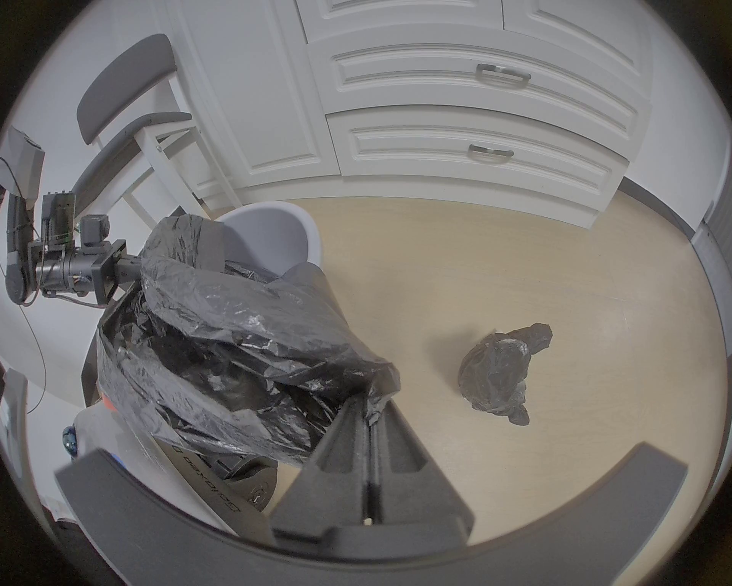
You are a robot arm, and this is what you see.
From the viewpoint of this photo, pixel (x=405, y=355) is 0.321 meters away.
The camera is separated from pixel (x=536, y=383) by 0.249 meters.
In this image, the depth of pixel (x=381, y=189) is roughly 0.550 meters.
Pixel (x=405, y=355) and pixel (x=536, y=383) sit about 0.234 meters from each other.
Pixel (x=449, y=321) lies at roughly 0.340 meters from the camera.
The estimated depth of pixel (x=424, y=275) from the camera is 0.400 meters.
